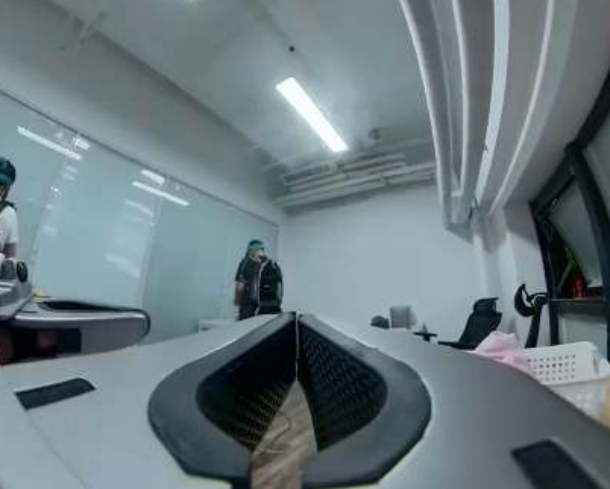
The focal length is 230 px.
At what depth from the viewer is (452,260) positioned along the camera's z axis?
2791mm

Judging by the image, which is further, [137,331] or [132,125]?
[132,125]

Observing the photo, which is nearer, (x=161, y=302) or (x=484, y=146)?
(x=484, y=146)

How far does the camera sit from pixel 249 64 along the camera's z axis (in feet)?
6.504

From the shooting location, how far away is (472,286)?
2.604m

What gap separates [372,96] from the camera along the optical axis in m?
2.266

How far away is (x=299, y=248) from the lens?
407.1cm

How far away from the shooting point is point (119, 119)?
6.180ft

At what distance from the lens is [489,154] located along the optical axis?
138.4 cm

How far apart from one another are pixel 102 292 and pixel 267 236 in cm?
257.6

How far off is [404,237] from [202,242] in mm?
2803

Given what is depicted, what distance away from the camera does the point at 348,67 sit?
191.3cm

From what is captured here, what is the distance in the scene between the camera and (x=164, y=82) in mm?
2280

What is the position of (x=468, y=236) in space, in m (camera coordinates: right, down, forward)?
(2.193, -0.040, 2.741)

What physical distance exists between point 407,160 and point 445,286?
5.991ft

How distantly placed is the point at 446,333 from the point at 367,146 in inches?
111.32

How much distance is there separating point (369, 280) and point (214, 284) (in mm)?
2171

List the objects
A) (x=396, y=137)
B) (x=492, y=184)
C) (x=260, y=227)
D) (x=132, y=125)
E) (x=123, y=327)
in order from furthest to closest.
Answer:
(x=260, y=227), (x=396, y=137), (x=132, y=125), (x=492, y=184), (x=123, y=327)

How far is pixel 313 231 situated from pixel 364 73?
263.1 centimetres

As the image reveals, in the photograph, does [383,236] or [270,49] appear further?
[383,236]

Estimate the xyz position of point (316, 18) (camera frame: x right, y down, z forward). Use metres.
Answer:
(0.118, -1.955, 1.414)

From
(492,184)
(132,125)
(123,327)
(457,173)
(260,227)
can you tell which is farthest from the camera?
(260,227)

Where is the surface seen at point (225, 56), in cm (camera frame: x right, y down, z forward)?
(-87.4, -200.0, 187.5)
